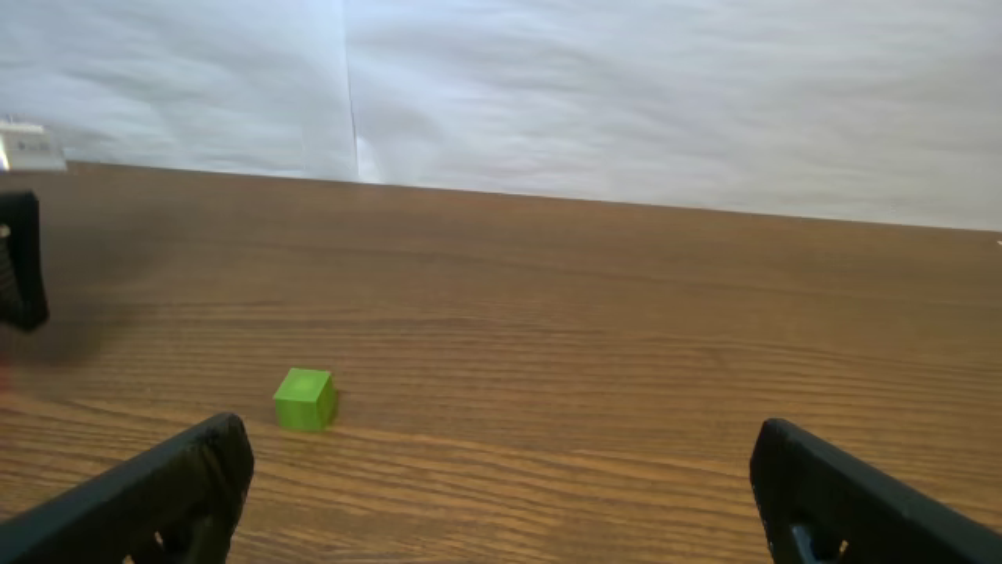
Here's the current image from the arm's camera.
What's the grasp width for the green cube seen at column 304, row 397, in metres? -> 0.035
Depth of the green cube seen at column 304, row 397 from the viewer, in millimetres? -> 302
